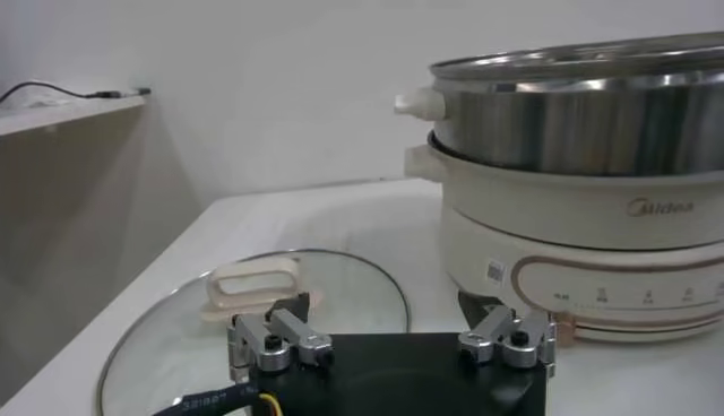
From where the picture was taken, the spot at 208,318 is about 35.7 cm away.
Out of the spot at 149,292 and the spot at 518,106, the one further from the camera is the spot at 149,292.
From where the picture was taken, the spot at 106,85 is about 66.9 cm away.
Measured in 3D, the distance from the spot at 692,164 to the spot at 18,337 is 127.5 cm.
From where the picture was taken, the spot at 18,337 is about 88.8 cm away.
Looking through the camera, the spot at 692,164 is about 22.7 cm away.
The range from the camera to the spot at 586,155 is 24.2 cm.
